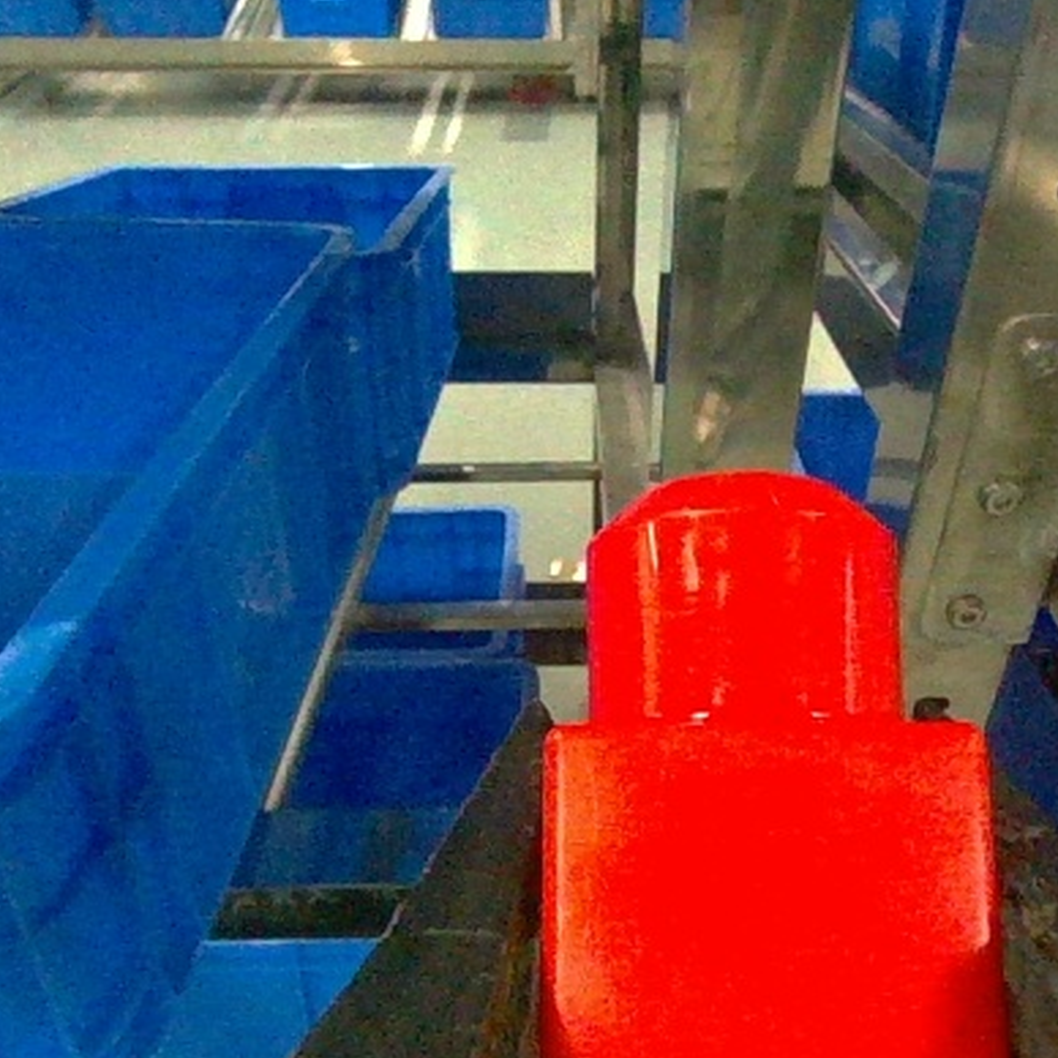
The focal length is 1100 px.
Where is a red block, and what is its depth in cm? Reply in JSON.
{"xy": [773, 953], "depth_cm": 7.4}
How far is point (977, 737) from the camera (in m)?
0.08
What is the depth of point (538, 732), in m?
0.09
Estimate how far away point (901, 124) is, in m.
0.69
